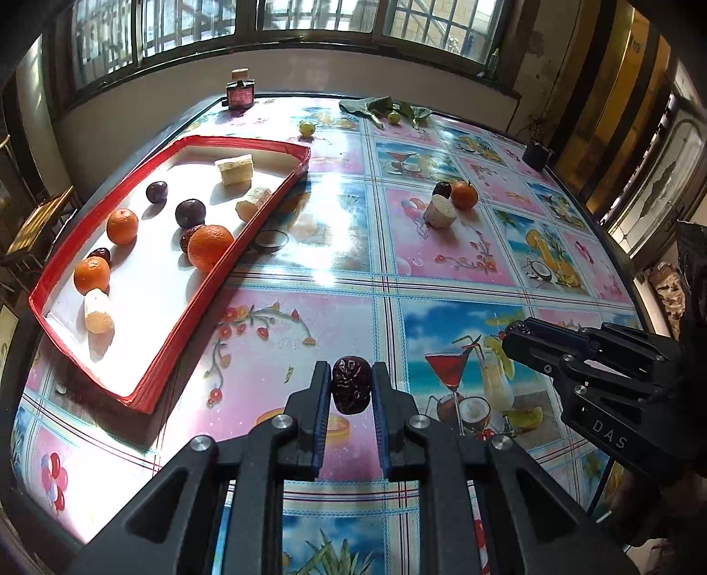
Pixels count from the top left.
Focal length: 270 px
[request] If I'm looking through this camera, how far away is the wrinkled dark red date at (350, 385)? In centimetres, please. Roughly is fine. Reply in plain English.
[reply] Roughly 11 centimeters.
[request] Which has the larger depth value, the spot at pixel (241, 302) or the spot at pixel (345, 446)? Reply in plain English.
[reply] That would be the spot at pixel (241, 302).
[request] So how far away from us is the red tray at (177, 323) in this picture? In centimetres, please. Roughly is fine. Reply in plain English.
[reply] Approximately 13 centimeters.
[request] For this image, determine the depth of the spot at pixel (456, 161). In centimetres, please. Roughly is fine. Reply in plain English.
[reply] Around 36 centimeters.
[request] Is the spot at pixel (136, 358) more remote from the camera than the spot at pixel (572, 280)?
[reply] No.
